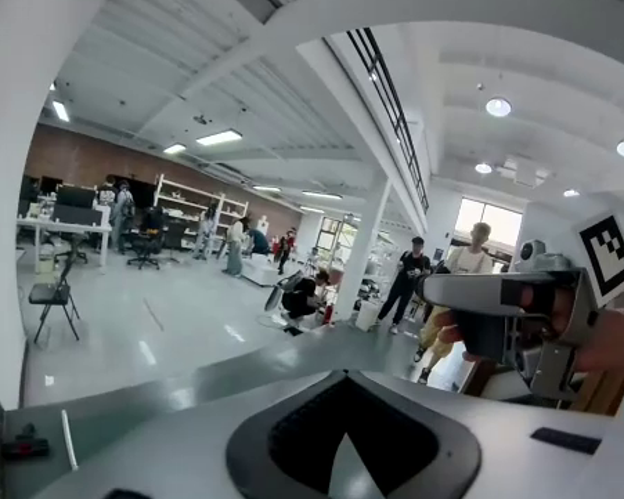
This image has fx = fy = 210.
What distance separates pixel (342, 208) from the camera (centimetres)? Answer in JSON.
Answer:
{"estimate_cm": 577.8}
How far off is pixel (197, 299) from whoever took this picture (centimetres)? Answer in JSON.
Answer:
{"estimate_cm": 320.0}
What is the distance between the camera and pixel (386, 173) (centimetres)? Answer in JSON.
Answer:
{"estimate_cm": 296.0}
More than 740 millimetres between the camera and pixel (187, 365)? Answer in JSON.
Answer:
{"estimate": true}
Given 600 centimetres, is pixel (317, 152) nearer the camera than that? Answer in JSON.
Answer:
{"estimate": true}
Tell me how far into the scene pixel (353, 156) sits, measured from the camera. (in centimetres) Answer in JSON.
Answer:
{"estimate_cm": 306.7}
